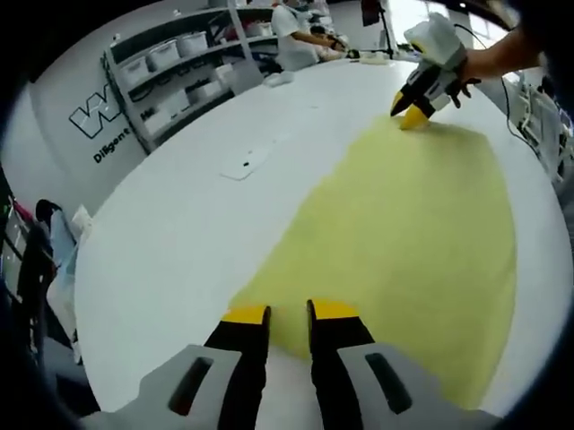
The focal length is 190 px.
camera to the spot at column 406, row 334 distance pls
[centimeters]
8.4 centimeters
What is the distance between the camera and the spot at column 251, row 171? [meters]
0.254 meters
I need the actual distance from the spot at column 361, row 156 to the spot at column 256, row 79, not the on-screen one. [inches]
86.3 inches
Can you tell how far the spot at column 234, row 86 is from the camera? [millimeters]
1644 millimeters
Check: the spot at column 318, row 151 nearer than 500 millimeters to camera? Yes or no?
yes
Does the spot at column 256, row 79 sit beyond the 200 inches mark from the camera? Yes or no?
no
